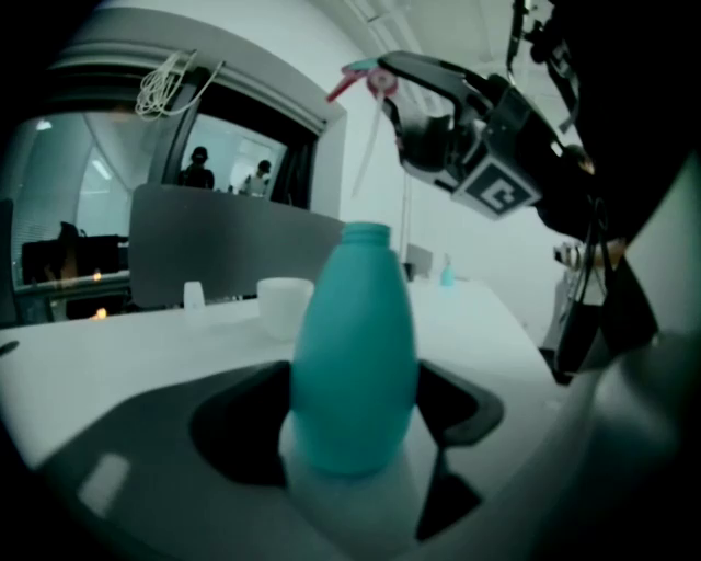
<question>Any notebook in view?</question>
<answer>no</answer>
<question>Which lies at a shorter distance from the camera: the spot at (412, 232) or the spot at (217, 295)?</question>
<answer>the spot at (217, 295)</answer>
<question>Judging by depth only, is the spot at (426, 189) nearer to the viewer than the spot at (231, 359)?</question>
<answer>no</answer>
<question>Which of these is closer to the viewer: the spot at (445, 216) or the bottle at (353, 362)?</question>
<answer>the bottle at (353, 362)</answer>
